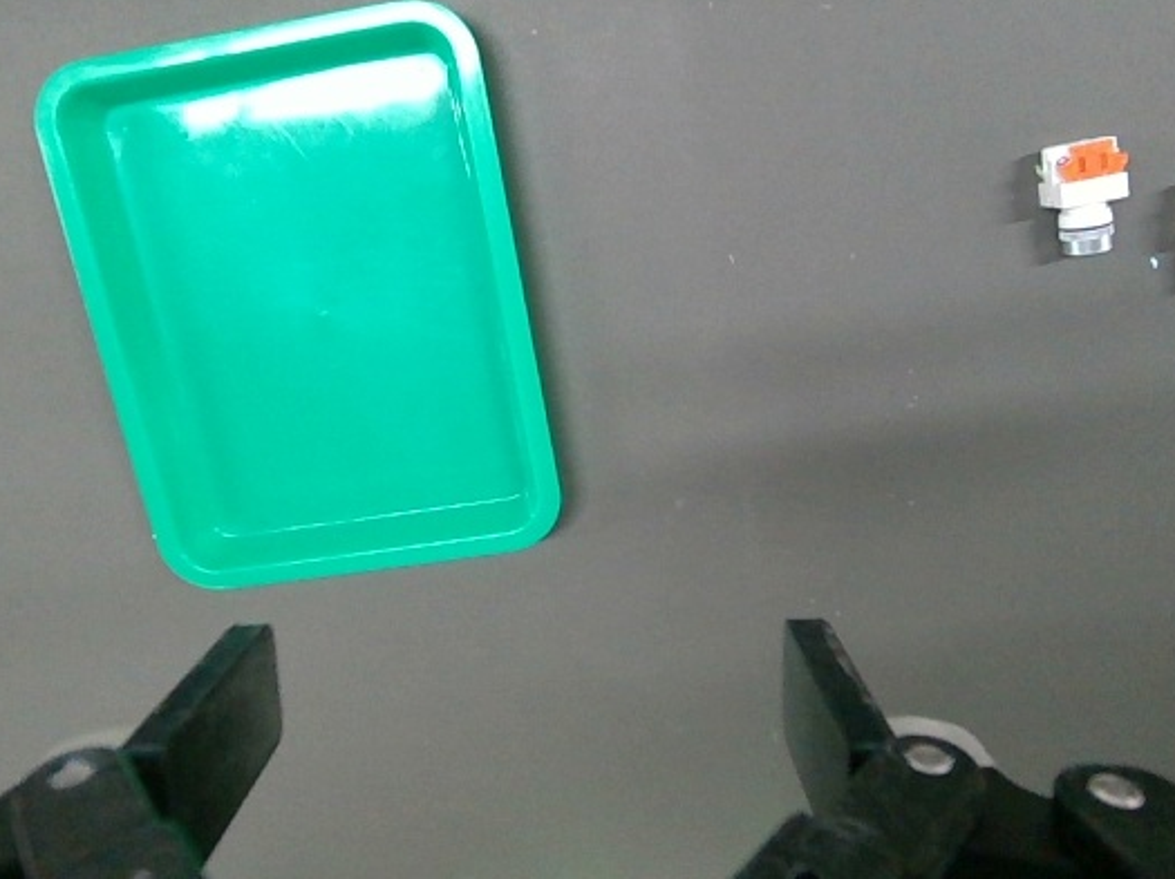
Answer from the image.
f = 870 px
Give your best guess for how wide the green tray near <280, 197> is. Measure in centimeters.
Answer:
26.4 centimeters
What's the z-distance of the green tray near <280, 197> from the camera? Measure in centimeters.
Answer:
52.9 centimeters
